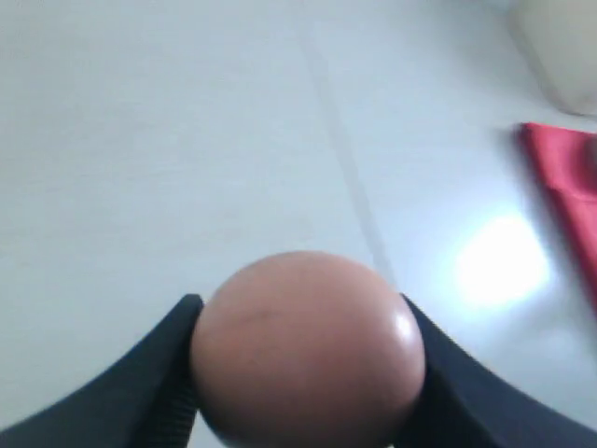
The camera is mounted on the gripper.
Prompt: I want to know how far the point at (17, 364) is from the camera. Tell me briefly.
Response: Its depth is about 0.214 meters.

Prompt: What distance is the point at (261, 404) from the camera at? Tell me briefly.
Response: 0.082 meters from the camera.

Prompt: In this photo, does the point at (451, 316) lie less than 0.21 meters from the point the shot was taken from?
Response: no

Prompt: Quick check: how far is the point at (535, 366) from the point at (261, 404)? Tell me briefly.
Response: approx 0.375 meters

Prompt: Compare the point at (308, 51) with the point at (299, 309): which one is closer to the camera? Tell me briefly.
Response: The point at (299, 309), by the look of it.

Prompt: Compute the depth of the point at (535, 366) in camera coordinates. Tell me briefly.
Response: 0.382 meters.

